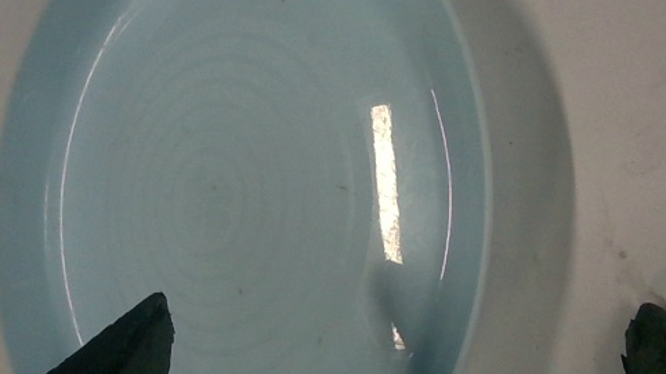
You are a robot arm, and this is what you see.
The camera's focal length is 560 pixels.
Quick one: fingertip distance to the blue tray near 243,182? 7.2 cm
